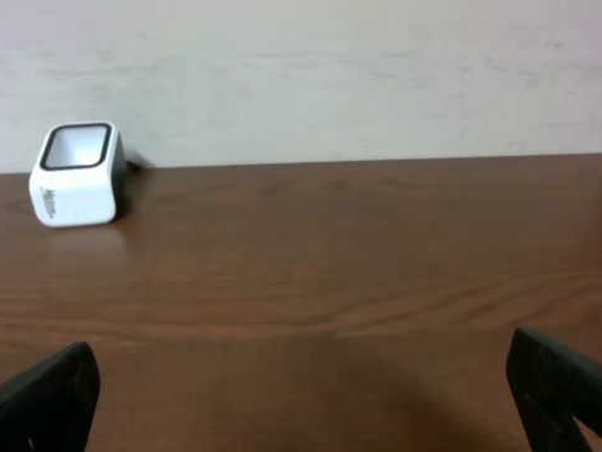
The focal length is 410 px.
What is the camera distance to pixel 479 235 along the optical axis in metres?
0.437

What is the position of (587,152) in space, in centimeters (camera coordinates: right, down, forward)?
(44.1, -11.3, 62.9)

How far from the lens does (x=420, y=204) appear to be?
497mm

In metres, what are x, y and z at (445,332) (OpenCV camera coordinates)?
(0.113, 0.083, 0.320)

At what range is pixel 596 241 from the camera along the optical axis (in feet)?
1.386

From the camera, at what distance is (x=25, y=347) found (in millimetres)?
315

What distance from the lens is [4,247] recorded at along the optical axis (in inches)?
17.00

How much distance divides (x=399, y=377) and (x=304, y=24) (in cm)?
43.4

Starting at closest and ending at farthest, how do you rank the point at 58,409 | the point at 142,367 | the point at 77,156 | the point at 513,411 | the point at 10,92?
the point at 58,409
the point at 513,411
the point at 142,367
the point at 77,156
the point at 10,92

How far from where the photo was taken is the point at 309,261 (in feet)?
1.320

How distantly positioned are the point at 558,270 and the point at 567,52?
34.3 centimetres

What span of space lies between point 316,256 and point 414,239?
108 mm

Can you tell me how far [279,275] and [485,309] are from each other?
18.1cm

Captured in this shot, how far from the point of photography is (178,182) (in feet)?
1.839

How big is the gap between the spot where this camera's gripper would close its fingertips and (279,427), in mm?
185

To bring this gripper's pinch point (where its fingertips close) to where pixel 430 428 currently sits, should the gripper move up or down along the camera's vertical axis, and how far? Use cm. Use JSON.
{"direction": "down", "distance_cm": 9.1}

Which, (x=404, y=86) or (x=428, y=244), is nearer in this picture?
(x=428, y=244)

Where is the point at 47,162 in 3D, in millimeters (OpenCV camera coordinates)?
(-290, -72, 456)

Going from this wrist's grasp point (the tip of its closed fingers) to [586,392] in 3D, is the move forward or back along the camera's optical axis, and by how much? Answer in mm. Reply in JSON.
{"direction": "back", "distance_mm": 25}

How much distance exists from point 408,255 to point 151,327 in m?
0.248

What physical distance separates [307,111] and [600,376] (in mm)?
539

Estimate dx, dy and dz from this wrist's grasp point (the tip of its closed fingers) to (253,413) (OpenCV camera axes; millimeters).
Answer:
(-29, 87, 168)

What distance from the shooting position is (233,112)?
569mm

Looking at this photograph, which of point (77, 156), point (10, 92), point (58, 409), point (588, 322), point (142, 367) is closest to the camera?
point (58, 409)

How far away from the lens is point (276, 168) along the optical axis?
0.592 meters

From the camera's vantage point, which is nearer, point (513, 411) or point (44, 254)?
point (513, 411)
